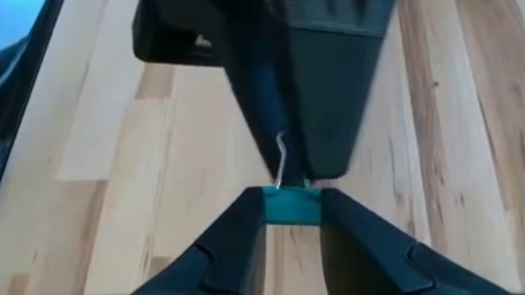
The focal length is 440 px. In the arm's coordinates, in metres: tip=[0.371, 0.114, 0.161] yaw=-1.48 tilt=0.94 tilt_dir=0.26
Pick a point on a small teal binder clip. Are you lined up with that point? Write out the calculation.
Small teal binder clip: at (288, 208)
Spot straight below the gripper: (296, 205)
Error right in the image ≈ -0.001 m
Error up in the image ≈ -0.003 m
Image right, in the arm's axes = (cos(yaw), sin(yaw)) = (cos(-1.48), sin(-1.48)) = (0.091, -0.996)
Image up, in the arm's axes = (-sin(yaw), cos(yaw)) = (0.996, 0.091)
Move = error right * image right + error up * image up = -0.001 * (0.091, -0.996) + (-0.003) * (0.996, 0.091) = (-0.003, 0.001) m
Goal = tip + move = (0.371, 0.114) + (-0.003, 0.001) = (0.368, 0.115) m
Distance to move = sqrt((-0.003)^2 + 0.001^2) = 0.003 m
Lined up (within 0.02 m)? 0.003 < 0.02, so yes
